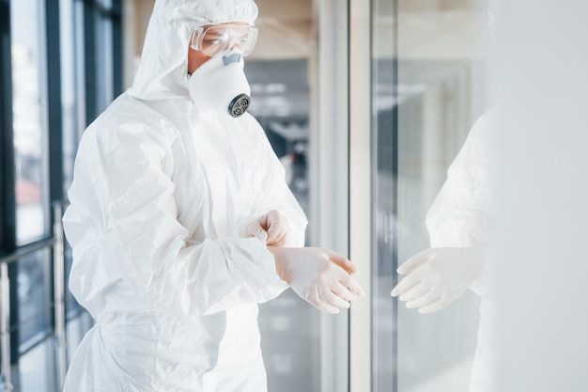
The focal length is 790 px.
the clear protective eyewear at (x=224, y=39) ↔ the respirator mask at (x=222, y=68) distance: 60 millimeters.
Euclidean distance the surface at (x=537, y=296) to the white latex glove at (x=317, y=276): 548 millimeters.
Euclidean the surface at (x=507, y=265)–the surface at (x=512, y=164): 109 millimeters.
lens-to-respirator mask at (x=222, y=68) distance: 1510 millimeters.
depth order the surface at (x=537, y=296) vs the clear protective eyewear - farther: The clear protective eyewear.
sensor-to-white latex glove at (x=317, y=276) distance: 1332 millimeters.
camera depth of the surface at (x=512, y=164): 846 millimeters.
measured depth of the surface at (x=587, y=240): 801 millimeters.
